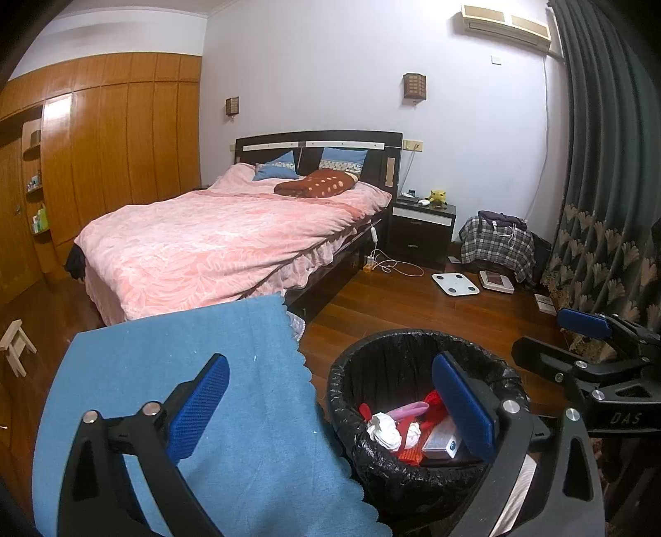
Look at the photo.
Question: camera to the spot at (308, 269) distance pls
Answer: 118.1 centimeters or so.

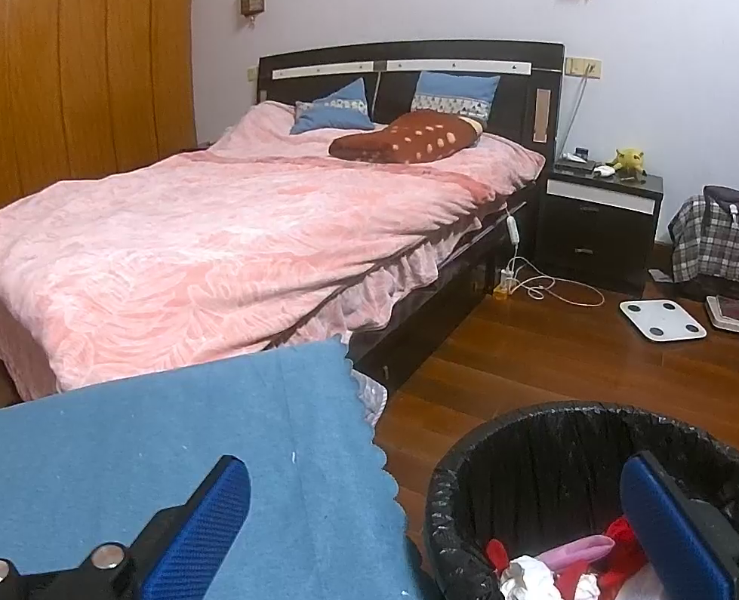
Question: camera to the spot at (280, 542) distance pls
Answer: 34.0 centimeters or so.

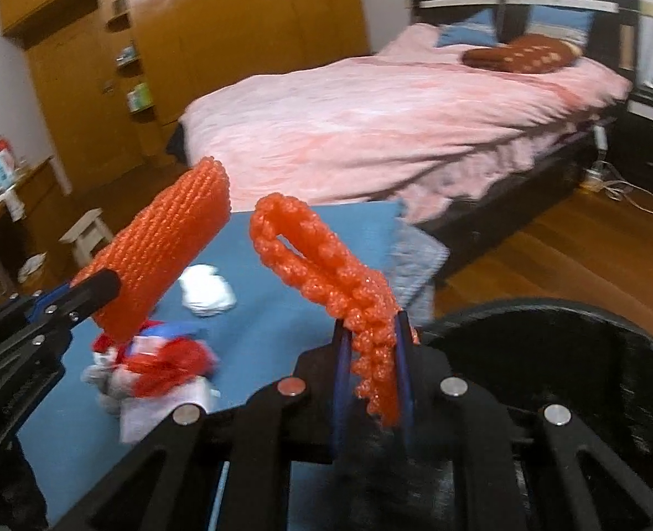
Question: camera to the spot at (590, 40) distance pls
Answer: 106.5 centimeters or so.

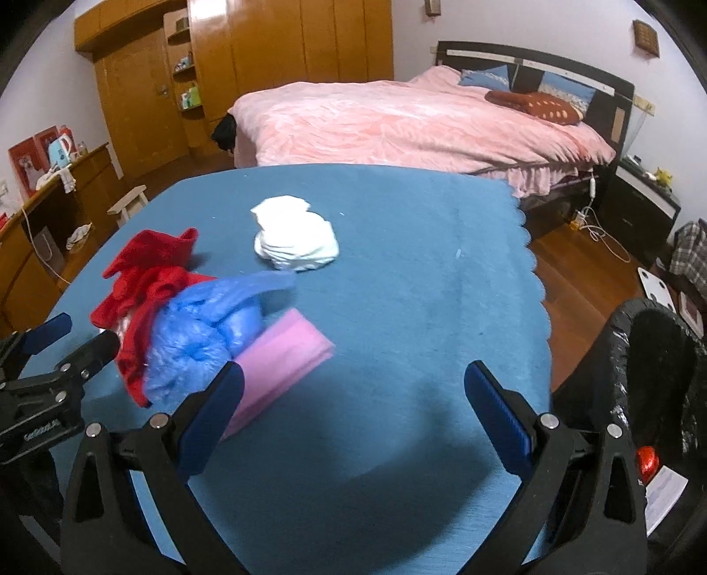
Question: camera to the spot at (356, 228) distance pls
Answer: 25.3 centimeters or so.

